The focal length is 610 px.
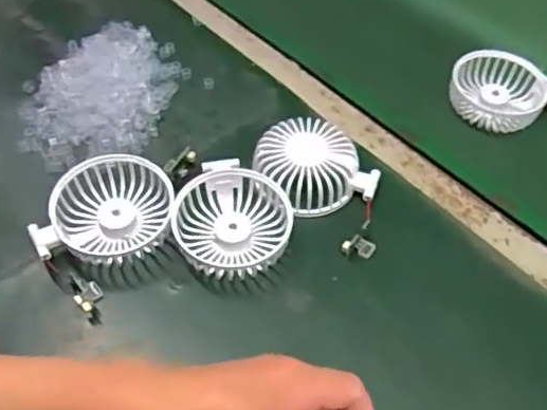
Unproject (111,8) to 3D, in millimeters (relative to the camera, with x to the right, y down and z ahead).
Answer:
(-171, -207, 653)

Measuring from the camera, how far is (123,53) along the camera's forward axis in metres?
0.591

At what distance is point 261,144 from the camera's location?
1.676ft

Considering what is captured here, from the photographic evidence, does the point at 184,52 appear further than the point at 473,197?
Yes

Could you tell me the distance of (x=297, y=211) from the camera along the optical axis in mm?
497

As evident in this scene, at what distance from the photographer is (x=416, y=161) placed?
1.782 ft

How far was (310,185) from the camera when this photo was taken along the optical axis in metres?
0.496

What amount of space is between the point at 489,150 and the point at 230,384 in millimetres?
371

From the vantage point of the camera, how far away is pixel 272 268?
466 millimetres

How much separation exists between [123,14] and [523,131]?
42.2cm

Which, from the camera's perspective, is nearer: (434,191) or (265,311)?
(265,311)

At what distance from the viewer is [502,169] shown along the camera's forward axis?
56.1 cm

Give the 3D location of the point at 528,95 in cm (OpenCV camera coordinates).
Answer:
(25.2, -10.8, 59.1)

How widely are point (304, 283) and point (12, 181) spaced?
327mm

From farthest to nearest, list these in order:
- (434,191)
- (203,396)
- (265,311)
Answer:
(434,191)
(265,311)
(203,396)

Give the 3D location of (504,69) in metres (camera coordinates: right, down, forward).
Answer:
(0.231, -0.136, 0.602)

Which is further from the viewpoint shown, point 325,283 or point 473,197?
point 473,197

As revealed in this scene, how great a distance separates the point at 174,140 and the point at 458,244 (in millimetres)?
264

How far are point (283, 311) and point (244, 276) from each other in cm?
3.9

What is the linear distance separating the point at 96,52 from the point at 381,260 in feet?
1.097

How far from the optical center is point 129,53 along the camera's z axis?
0.595 metres

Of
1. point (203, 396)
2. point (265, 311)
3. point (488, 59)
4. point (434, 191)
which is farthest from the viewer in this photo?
point (488, 59)

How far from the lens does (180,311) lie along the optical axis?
1.508ft
